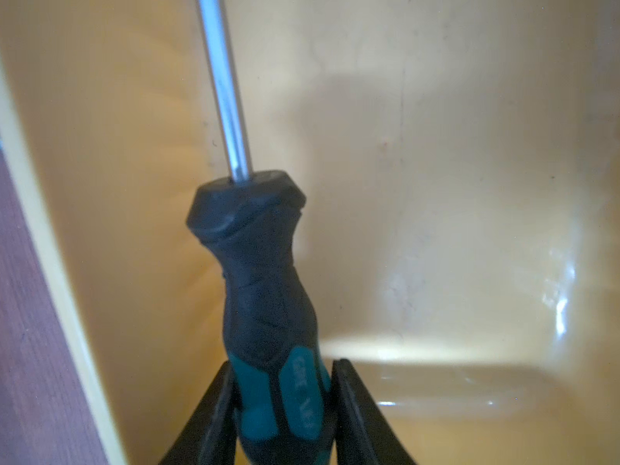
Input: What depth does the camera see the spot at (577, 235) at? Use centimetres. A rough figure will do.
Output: 11 centimetres
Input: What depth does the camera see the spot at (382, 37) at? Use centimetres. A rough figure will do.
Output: 9 centimetres
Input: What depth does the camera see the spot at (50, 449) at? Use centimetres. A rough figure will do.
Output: 16 centimetres
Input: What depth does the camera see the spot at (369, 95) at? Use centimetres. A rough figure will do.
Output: 10 centimetres
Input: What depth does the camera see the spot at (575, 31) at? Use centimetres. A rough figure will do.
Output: 9 centimetres
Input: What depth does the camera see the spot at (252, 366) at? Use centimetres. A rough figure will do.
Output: 7 centimetres
